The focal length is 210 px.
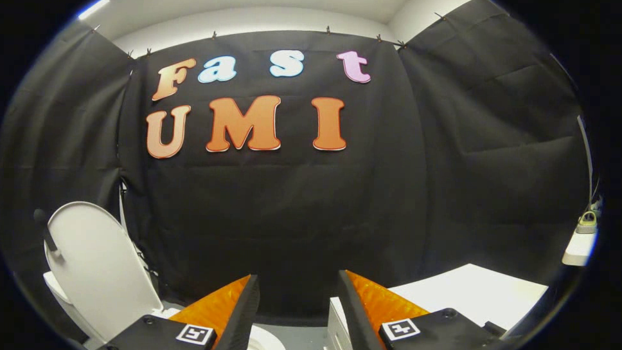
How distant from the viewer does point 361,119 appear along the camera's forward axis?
1.09 meters

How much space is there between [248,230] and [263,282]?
15.45 inches

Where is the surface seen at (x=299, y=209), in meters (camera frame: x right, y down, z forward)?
(-0.055, 0.195, 1.030)

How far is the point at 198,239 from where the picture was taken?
40.31 inches

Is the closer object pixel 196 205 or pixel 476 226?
pixel 476 226

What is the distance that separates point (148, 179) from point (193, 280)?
2.609ft

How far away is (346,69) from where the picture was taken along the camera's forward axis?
3.681 ft

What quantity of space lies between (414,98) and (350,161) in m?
0.67

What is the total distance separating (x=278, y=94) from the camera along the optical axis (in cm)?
104.3

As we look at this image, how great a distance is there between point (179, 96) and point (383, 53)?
4.522 ft

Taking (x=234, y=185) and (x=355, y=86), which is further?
(x=355, y=86)

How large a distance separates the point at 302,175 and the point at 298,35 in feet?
3.65

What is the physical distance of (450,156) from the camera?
0.95 metres

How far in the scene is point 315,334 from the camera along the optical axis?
0.97 meters

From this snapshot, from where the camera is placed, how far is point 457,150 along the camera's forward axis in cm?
91.6

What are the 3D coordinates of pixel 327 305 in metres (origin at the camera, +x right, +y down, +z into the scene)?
(0.117, 0.924, 1.069)

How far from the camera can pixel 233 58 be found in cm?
105.8

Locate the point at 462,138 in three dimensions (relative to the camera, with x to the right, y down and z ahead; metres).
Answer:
(0.797, -0.241, 0.880)

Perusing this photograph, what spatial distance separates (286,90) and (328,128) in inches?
13.13

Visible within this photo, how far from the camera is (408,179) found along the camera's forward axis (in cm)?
108.1
